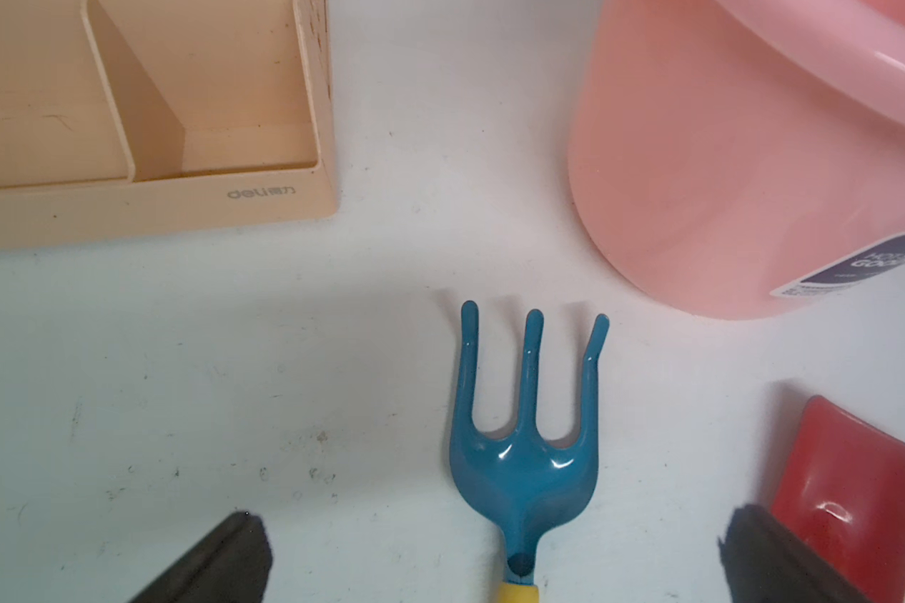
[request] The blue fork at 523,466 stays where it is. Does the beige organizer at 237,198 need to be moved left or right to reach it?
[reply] Right.
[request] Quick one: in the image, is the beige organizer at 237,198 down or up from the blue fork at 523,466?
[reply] Up.
